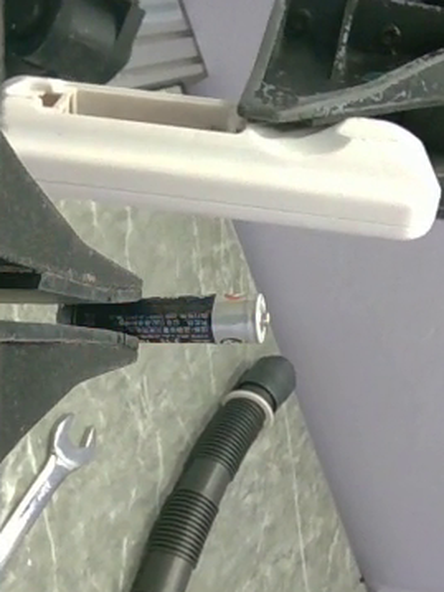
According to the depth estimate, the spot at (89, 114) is 21.4 cm from the camera.
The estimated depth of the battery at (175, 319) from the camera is 14.0 cm.
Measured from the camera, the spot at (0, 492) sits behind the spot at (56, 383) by 44.5 cm.
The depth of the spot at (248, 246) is 87.6 cm.
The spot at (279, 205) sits 19.1 cm from the camera.
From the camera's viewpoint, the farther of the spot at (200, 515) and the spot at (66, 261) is the spot at (200, 515).
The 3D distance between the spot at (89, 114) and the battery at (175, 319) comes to 9.8 cm.
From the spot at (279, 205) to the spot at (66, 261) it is 10.0 cm.
